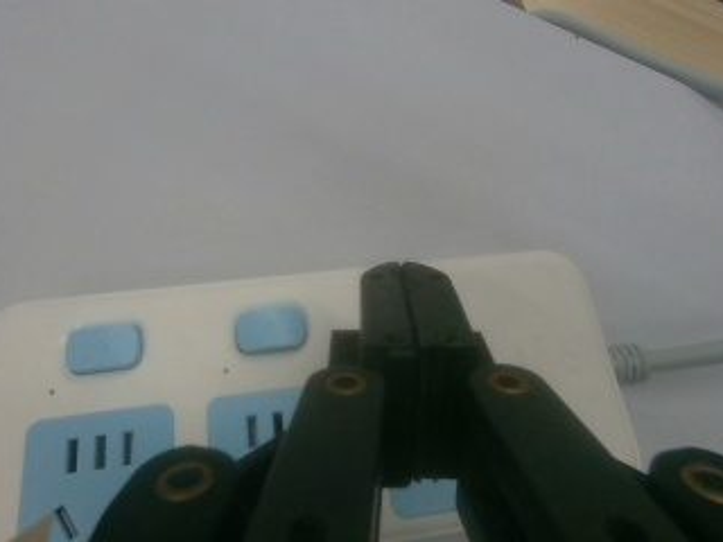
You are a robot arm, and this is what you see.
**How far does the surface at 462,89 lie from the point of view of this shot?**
I'd estimate 20.6 centimeters.

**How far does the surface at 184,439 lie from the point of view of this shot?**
I'd estimate 11.8 centimeters.

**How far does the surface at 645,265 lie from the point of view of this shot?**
I'd estimate 18.5 centimeters.

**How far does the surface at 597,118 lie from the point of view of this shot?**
I'd estimate 20.8 centimeters.

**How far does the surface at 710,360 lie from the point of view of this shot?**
I'd estimate 15.1 centimeters.

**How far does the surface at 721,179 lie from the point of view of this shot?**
I'd estimate 20.3 centimeters.

